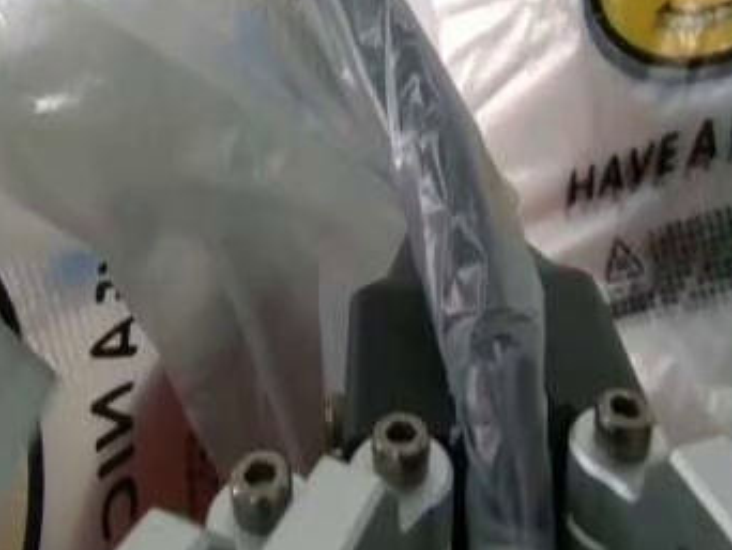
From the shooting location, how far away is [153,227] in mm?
170

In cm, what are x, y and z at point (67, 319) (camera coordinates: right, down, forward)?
(-8.6, 1.0, 20.1)

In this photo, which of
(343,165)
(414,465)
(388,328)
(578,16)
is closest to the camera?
(414,465)

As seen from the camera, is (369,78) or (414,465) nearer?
(414,465)

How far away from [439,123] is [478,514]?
0.046m

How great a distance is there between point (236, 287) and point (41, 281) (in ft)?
0.201

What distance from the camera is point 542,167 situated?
1.263 feet

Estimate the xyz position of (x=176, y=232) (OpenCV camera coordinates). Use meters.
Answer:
(-0.046, -0.008, 0.169)

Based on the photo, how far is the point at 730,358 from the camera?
1.141ft

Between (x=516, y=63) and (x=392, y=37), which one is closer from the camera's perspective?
(x=392, y=37)

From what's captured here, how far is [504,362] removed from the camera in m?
0.098

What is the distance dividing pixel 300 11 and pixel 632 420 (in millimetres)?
80

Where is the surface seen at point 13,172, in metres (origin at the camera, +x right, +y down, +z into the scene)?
(-0.083, -0.018, 0.166)

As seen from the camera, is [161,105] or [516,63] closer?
[161,105]

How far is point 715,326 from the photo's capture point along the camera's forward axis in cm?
35.1

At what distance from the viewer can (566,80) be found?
1.218ft

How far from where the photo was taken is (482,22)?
0.395 metres

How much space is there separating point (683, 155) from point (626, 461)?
0.294 meters

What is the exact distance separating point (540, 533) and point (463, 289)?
0.028 metres

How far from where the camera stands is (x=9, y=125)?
159 millimetres

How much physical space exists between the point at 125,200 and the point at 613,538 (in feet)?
0.405

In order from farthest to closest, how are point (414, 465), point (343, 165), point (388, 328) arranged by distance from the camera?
1. point (343, 165)
2. point (388, 328)
3. point (414, 465)

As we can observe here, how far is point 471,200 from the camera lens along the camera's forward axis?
107 millimetres
